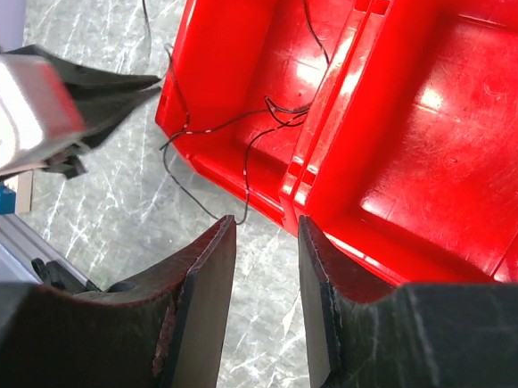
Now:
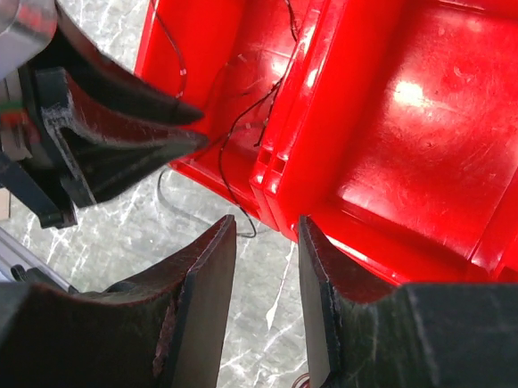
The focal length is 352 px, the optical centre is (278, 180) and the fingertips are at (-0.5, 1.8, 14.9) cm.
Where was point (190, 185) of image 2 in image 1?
[212, 188]
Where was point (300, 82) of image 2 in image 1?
[334, 97]
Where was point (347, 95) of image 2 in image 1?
[376, 110]
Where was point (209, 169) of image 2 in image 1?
[232, 175]
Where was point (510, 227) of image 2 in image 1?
out of view
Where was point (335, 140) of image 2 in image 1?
[362, 152]
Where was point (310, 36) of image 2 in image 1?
[345, 52]
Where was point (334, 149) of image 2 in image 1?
[360, 161]
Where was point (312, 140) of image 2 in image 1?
[342, 153]
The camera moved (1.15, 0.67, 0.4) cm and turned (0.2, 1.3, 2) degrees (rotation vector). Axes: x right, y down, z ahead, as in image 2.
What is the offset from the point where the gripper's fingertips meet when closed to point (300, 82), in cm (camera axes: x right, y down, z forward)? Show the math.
In image 1: (334, 97)
Lens distortion: small
Corrected for the turn = (334, 97) rotated by (-0.2, -1.3, -2) degrees = (323, 97)
Parallax in x = 323 - 300 = 23 px
Pixels from centre = 323 - 278 = 45 px
Depth = (focal length × move right - pixels from centre × move ahead) / parallax = (352 × 1.15 - 45 × 0.4) / 23 = (404.8 - 18) / 23 = 386.8 / 23 = 16.8 cm
Right of the camera = (x - centre x) × depth / focal length = (300 - 278) × 16.8 / 352 = 1.1 cm
Down from the camera = (y - centre y) × depth / focal length = (82 - 180) × 16.8 / 352 = -4.7 cm
Offset = (right, down, depth) - fingertips = (1.1, -4.7, 16.8) - (-0.5, 1.8, 14.9) = (1.6, -6.5, 1.9) cm
Between the fingers? no
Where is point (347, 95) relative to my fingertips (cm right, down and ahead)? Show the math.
In image 1: (376, 110)
Lens distortion: small
Corrected for the turn = (376, 110) rotated by (-0.2, -1.3, -2) degrees = (365, 108)
Parallax in x = 365 - 347 = 18 px
Pixels from centre = 365 - 278 = 87 px
Depth = (focal length × move right - pixels from centre × move ahead) / parallax = (352 × 1.15 - 87 × 0.4) / 18 = (404.8 - 34.8) / 18 = 370 / 18 = 20.6 cm
Right of the camera = (x - centre x) × depth / focal length = (347 - 278) × 20.6 / 352 = 4.0 cm
Down from the camera = (y - centre y) × depth / focal length = (95 - 180) × 20.6 / 352 = -5.0 cm
Offset = (right, down, depth) - fingertips = (4.0, -5.0, 20.6) - (-0.5, 1.8, 14.9) = (4.5, -6.8, 5.7) cm
Between the fingers? no
